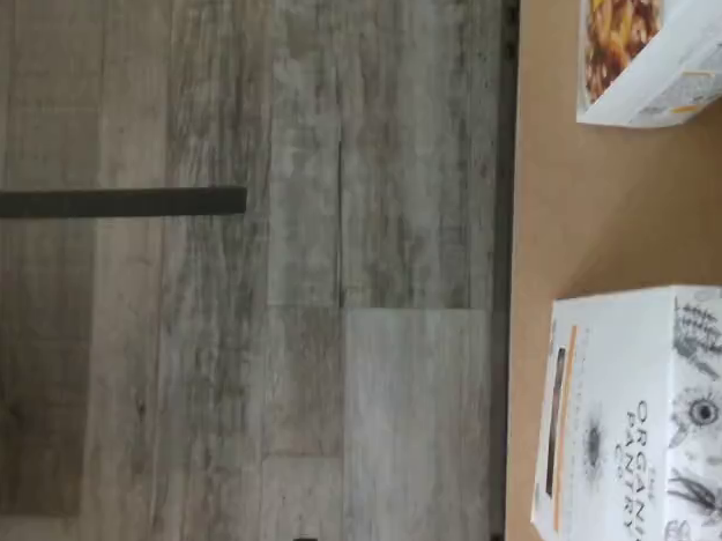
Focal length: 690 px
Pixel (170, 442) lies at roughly 46.1 centimetres from the camera.
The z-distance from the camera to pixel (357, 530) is 44.8 centimetres.
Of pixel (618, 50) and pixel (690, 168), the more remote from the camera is pixel (690, 168).
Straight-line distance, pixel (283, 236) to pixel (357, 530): 19.7 centimetres.
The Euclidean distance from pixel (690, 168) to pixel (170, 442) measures 35.7 centimetres.
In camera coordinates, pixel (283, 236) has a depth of 46.7 centimetres.
